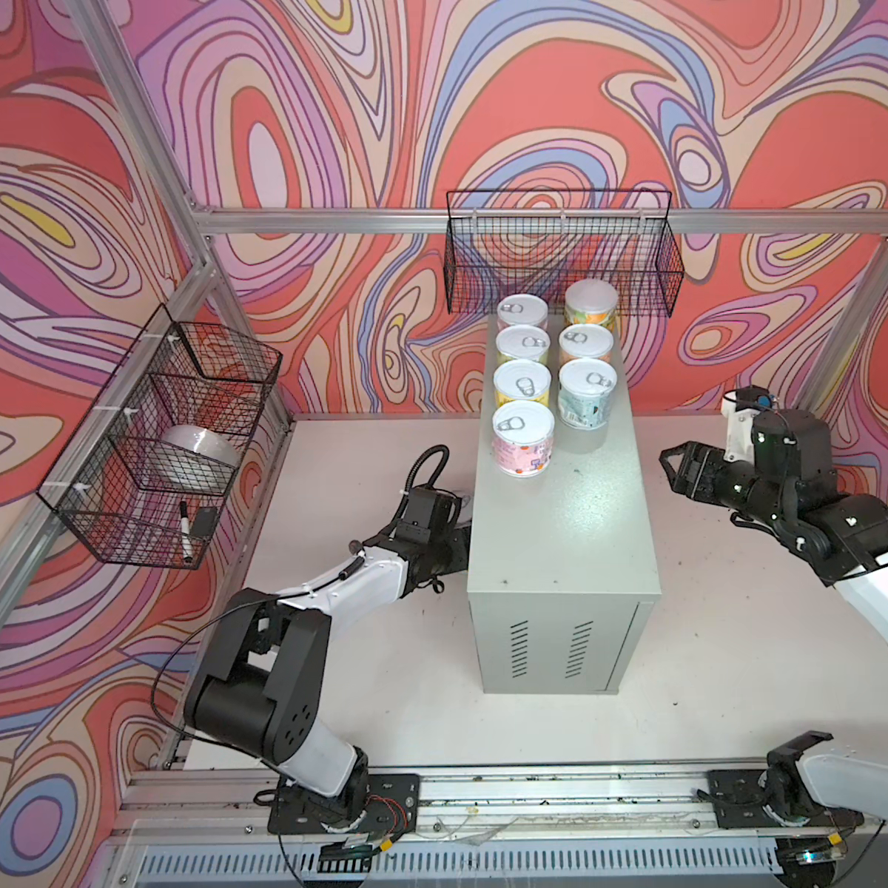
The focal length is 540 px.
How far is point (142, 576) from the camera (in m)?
0.81
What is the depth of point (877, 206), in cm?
93.5
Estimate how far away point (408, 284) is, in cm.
103.2
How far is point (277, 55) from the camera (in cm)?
76.3
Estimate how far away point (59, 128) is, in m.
0.67
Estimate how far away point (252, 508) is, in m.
1.12
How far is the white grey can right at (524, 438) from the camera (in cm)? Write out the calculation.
True size ~ 9.6 cm
Edges: (524, 399), (524, 476)
Size in the image = 476 - 399 = 77 px
Distance = focal length * true size / size in the image = 540 * 9.6 / 77 = 67.3 cm
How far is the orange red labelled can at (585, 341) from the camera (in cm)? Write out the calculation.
True size ~ 7.6 cm
Edges: (558, 341), (612, 341)
Size in the image = 612 - 558 = 54 px
Distance = focal length * true size / size in the image = 540 * 7.6 / 54 = 76.0 cm
